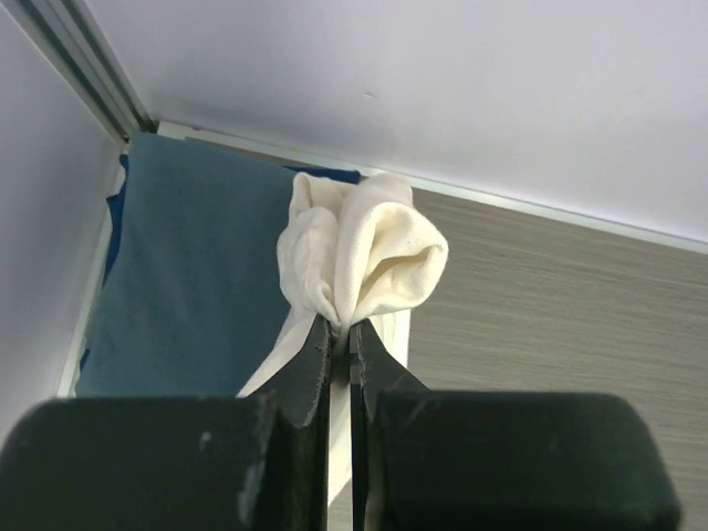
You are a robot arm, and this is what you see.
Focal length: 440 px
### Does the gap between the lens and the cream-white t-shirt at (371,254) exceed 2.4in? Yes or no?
Yes

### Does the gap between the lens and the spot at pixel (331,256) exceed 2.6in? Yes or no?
Yes

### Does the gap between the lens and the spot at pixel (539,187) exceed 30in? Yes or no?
No

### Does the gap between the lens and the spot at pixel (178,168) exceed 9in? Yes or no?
Yes

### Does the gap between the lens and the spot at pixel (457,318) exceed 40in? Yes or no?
No

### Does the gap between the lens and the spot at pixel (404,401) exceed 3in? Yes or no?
No

